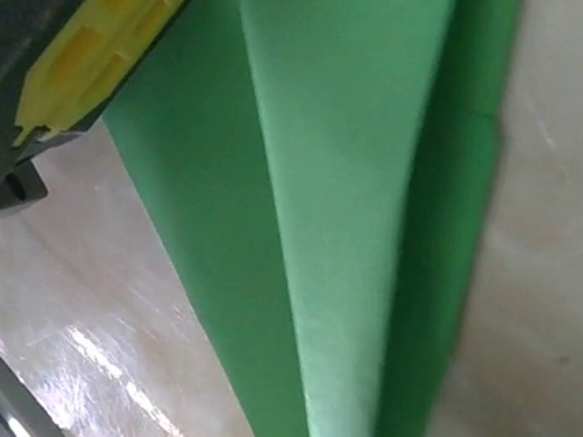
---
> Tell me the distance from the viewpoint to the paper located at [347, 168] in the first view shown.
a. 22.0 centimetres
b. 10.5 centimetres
b
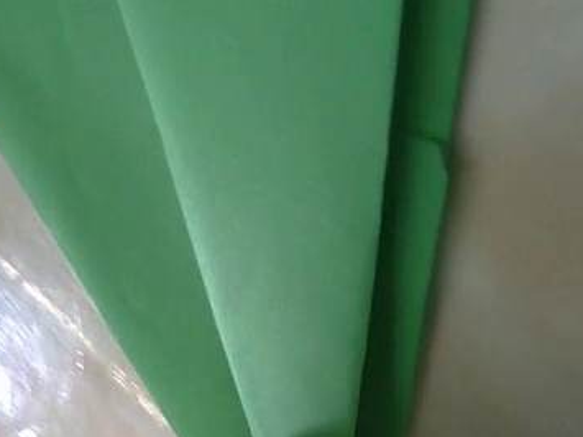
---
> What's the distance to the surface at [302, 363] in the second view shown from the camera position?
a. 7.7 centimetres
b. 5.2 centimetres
a
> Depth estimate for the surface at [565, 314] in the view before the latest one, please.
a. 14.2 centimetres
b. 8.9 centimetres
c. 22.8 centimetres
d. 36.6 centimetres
b
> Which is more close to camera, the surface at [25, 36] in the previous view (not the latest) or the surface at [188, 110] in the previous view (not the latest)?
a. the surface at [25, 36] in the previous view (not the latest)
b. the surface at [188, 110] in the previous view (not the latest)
a
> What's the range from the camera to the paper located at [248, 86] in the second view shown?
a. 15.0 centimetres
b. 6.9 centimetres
b
